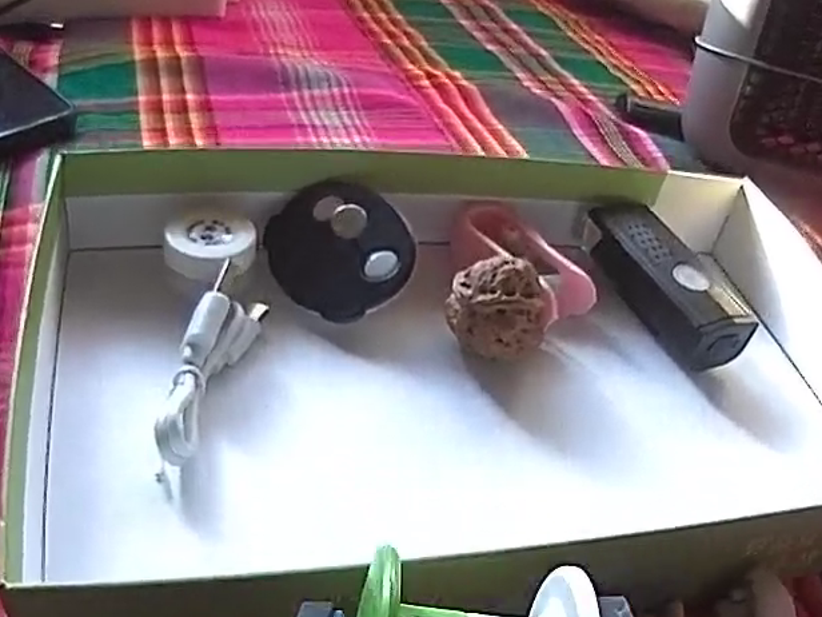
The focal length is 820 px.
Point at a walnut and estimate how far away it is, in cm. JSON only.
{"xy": [495, 305], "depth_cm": 21.9}
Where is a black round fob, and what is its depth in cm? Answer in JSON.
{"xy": [339, 250], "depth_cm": 23.1}
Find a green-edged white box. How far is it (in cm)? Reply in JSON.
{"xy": [806, 454], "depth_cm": 24.2}
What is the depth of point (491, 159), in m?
0.26
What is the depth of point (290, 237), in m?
0.23
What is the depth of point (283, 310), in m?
0.23
